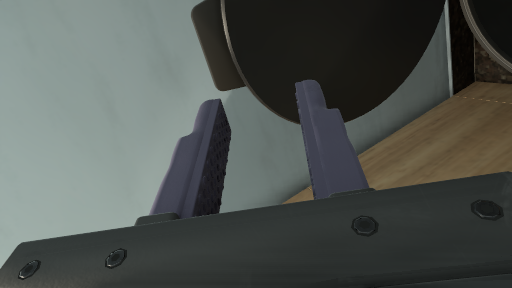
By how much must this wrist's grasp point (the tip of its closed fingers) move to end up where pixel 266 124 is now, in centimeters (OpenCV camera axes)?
(1.4, -1.4, 35.1)

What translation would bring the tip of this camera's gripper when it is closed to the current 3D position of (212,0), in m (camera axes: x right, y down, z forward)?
(-0.035, -0.089, 0.082)

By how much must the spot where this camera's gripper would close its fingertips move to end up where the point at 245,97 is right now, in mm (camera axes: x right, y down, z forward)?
(-18, -53, 323)

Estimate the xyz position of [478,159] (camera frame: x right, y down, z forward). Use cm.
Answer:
(34.3, 2.4, 48.7)

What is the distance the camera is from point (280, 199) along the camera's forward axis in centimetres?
55.5

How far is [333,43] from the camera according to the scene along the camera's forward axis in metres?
0.291

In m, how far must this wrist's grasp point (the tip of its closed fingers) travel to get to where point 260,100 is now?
0.134

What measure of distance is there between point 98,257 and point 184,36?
388mm

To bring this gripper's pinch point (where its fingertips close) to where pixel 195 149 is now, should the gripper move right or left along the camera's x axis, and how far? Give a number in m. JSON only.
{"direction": "left", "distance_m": 0.025}

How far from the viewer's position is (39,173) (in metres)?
0.379

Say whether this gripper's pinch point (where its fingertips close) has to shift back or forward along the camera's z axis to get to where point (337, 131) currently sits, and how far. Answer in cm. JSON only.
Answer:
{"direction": "back", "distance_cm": 4.7}

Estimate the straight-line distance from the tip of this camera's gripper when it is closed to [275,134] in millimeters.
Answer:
365

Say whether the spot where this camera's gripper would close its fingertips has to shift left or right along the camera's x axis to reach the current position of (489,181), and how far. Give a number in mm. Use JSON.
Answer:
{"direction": "right", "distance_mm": 41}

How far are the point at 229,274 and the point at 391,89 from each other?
0.342 m

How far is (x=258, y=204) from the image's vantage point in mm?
537

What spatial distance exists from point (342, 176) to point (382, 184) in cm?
46.1

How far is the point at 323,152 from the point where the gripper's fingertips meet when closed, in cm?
6.1

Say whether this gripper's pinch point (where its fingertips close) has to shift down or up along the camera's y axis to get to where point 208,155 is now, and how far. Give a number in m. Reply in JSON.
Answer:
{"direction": "down", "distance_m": 0.021}

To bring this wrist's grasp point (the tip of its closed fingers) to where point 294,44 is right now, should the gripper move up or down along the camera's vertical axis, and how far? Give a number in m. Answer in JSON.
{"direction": "up", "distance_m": 0.069}

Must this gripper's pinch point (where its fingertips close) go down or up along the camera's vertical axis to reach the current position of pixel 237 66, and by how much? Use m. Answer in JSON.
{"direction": "up", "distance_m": 0.047}
